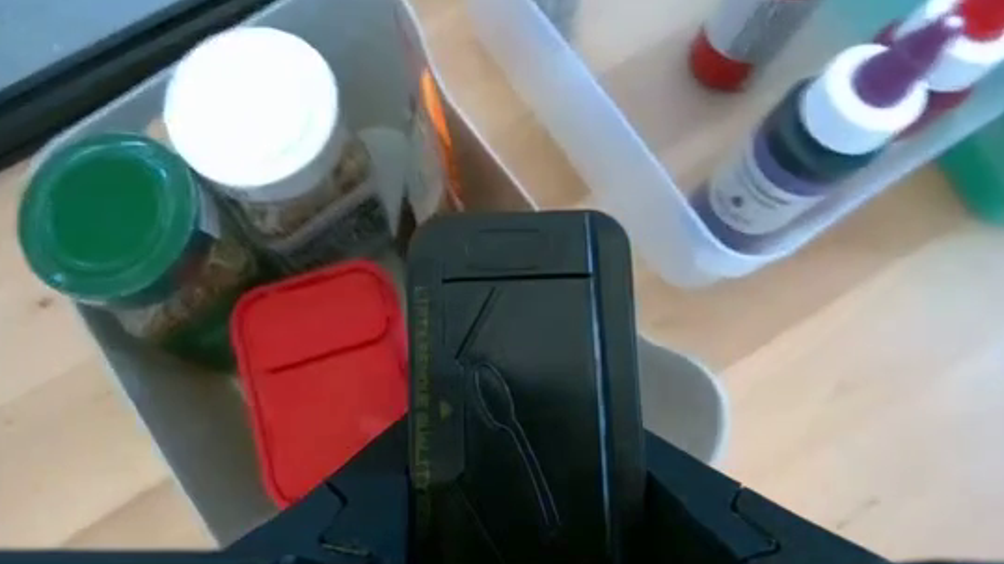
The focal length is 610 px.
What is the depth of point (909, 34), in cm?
15.6
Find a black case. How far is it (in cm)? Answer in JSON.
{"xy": [526, 445], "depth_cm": 7.8}
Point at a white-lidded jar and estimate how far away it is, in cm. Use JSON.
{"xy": [259, 136], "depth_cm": 15.1}
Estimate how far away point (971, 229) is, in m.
0.260
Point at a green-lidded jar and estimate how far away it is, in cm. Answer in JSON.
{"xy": [133, 248], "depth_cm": 14.7}
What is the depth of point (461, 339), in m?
0.081
